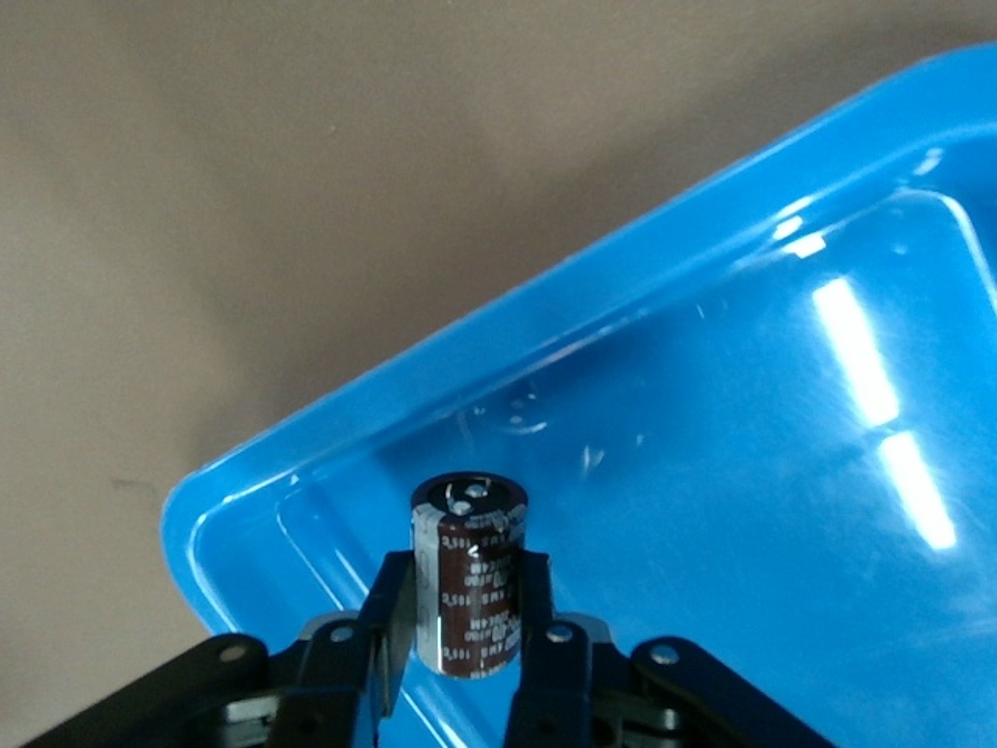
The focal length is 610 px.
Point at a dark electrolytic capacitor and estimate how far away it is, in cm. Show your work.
Location: (469, 515)
Endpoints: (468, 472), (468, 677)
Size in pixels = 677 − 472 = 205 px
True size ≈ 5.0 cm
Distance = focal length × true size / size in pixels = 610 × 5.0 / 205 = 14.9 cm
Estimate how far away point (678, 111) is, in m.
0.138
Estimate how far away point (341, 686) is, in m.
0.095
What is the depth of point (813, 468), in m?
0.157
